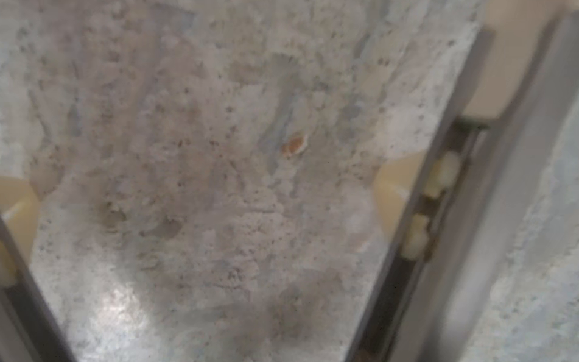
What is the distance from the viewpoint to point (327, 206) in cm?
10.0

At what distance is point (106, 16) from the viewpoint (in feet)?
0.244

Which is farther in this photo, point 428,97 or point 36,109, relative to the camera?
point 428,97

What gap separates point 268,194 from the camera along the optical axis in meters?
0.096

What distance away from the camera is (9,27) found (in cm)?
7.0

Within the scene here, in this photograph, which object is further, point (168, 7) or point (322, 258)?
point (322, 258)

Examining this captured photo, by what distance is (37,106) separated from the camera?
7.6 centimetres

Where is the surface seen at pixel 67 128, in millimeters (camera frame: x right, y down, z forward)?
(-47, -10, 79)

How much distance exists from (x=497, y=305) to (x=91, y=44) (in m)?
0.119

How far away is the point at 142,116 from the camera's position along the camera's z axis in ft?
0.270

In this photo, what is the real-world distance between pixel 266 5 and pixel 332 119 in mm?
27

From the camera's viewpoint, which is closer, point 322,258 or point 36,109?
point 36,109

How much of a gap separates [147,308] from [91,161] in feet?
0.124

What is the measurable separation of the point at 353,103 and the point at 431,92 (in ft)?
0.057

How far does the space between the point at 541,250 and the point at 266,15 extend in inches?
3.57

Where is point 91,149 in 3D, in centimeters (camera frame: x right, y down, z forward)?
(-4.3, -0.6, 8.2)

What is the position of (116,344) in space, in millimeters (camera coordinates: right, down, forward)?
(-45, 39, 99)

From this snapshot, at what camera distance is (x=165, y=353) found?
10.4 centimetres

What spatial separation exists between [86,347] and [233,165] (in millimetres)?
58

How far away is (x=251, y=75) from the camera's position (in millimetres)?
85

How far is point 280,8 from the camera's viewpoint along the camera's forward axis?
0.082 metres
